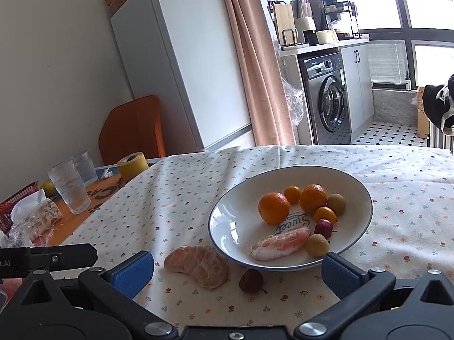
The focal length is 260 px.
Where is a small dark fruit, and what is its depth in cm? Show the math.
Position in the image: (250, 280)
Edges: (241, 276), (262, 287)
Apparent size = sqrt((262 - 241)^2 + (287 - 276)^2) = 24 px
Actual size ≈ 2.5 cm
Depth = focal length * actual size / apparent size = 260 * 2.5 / 24 = 27.1 cm
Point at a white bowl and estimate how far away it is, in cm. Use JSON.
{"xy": [225, 218], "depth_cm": 35.3}
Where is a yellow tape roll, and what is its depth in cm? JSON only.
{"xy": [132, 167], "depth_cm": 64.1}
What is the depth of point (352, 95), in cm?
204.1
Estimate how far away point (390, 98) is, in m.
2.261
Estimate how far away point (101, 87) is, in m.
1.256
